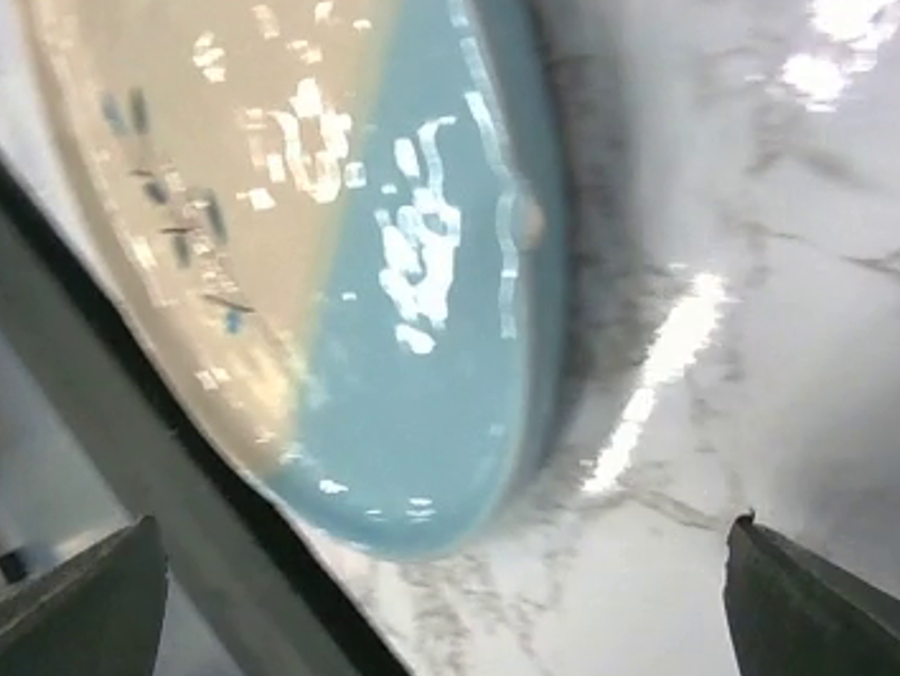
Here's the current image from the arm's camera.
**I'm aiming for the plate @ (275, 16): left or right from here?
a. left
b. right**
a

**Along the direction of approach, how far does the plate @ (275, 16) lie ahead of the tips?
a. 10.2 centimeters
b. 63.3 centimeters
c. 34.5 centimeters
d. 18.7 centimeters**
a

